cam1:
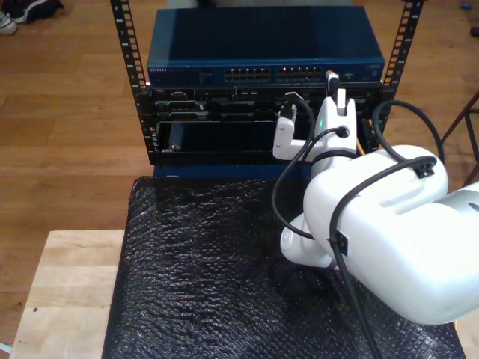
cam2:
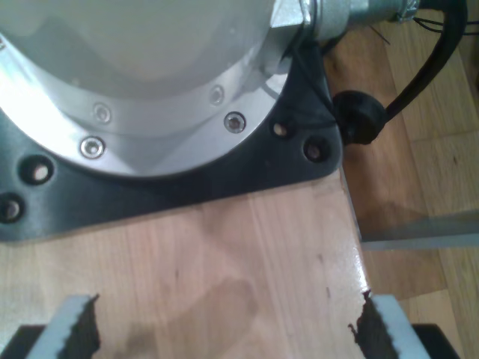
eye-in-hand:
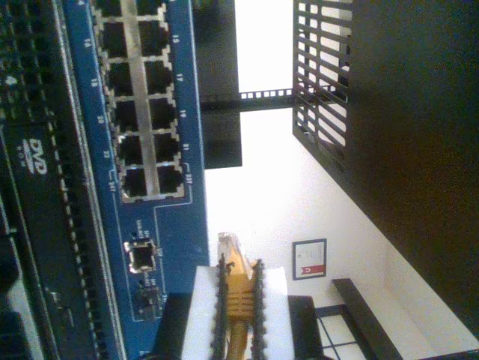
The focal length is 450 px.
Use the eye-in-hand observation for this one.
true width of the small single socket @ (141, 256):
1.2 cm
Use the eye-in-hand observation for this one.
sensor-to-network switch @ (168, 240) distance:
20.0 cm
